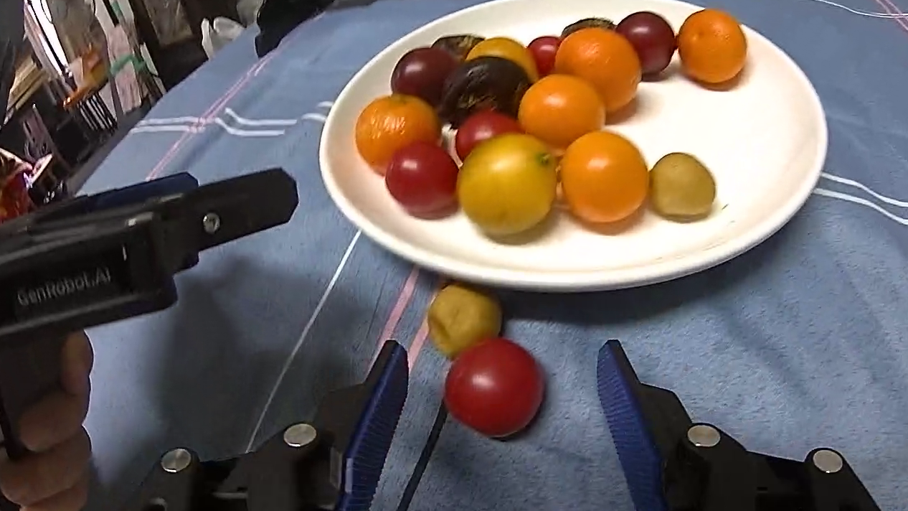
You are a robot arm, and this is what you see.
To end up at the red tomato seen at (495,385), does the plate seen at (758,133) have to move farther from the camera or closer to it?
closer

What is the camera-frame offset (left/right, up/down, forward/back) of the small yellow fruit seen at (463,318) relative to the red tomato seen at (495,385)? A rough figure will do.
1 centimetre to the left; 2 centimetres up; 2 centimetres forward

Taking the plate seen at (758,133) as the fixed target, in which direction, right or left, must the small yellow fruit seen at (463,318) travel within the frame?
right

